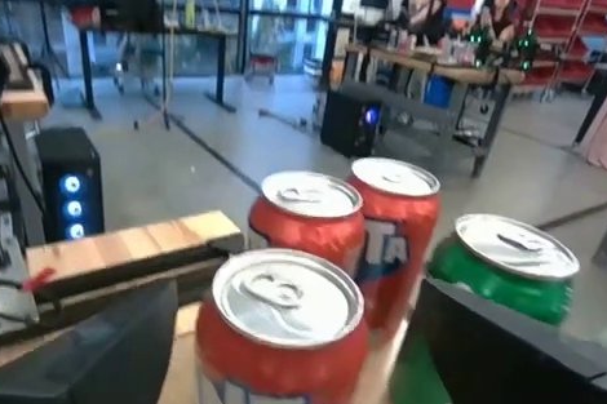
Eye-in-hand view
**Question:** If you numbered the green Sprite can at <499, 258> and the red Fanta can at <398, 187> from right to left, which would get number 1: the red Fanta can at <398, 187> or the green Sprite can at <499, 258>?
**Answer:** the green Sprite can

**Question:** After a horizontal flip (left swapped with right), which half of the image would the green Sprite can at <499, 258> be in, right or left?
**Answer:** left

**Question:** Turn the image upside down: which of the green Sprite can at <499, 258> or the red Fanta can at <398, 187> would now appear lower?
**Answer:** the red Fanta can

